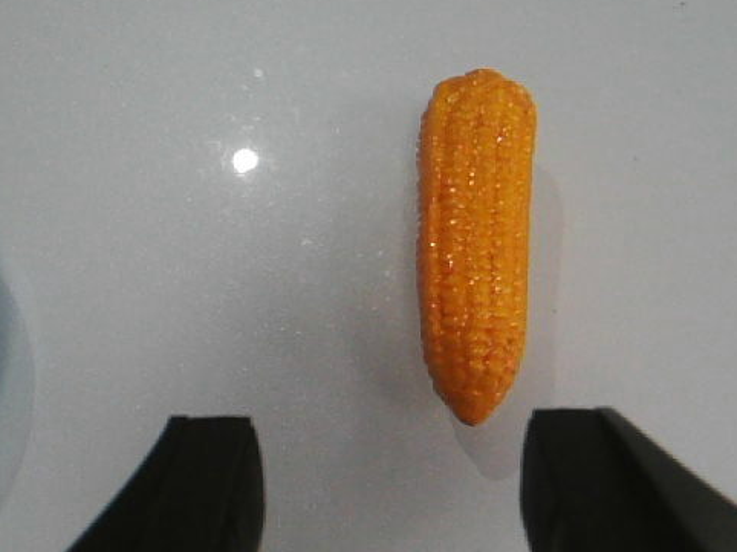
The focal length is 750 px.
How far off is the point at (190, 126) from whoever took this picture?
Somewhere near 0.342 metres.
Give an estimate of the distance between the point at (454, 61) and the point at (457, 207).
0.106 metres or so.
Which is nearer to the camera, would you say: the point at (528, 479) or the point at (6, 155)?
I'd say the point at (528, 479).
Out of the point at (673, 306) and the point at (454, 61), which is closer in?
Should be the point at (673, 306).
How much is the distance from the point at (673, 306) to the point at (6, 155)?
Roughly 0.294 metres.
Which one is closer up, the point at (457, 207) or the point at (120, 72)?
Closer: the point at (457, 207)
